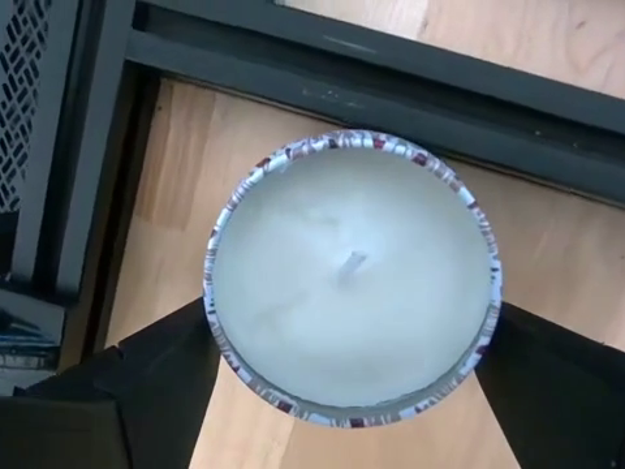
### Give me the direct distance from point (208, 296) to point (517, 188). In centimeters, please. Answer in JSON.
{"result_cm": 8.8}

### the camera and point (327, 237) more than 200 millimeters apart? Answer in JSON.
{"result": false}

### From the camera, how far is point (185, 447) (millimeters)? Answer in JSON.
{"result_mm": 81}

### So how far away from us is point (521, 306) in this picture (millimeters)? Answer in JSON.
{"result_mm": 122}

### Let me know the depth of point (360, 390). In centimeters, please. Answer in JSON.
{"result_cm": 8.8}

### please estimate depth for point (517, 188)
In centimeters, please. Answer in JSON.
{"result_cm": 11.8}

